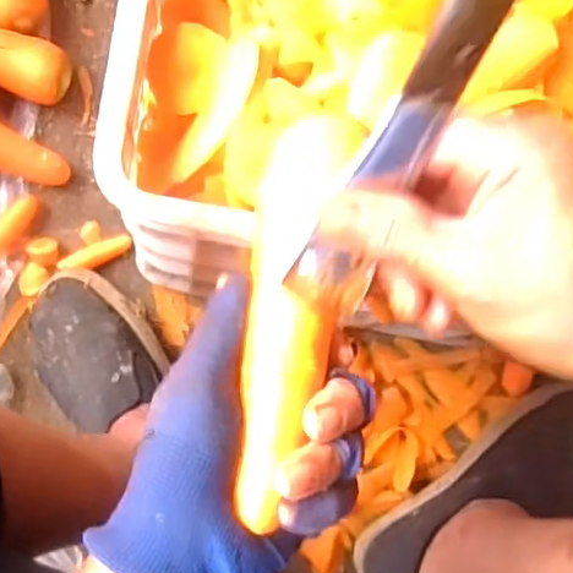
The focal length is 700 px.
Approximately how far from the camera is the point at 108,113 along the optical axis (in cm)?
38.7

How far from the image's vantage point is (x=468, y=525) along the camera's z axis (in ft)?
1.88

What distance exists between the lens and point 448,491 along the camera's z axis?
62.7 cm

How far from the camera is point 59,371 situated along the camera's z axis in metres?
0.60

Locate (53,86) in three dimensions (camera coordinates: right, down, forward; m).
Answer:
(-0.217, -0.185, 0.637)

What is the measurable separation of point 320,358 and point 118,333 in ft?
1.01

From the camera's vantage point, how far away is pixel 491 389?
26.77 inches

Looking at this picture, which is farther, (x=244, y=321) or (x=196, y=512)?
(x=244, y=321)

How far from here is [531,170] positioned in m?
0.27

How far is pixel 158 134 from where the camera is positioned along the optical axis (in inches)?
17.16

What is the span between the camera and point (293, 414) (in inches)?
12.18

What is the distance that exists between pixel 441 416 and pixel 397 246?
42.8 centimetres

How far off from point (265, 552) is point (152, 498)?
55 millimetres

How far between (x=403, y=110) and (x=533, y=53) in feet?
0.54

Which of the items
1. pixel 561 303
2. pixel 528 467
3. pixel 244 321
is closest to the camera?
pixel 561 303

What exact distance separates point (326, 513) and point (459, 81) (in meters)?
0.17

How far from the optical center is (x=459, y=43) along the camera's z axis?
26.2 centimetres

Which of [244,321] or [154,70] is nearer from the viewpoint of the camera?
[244,321]

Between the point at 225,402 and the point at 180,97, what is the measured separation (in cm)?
20.9

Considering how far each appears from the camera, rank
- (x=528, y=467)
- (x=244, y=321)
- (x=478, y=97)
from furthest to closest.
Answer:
(x=528, y=467), (x=478, y=97), (x=244, y=321)

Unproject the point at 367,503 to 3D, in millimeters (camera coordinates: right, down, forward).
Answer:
(69, 198, 653)

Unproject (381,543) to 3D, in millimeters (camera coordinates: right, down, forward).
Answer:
(78, 223, 623)
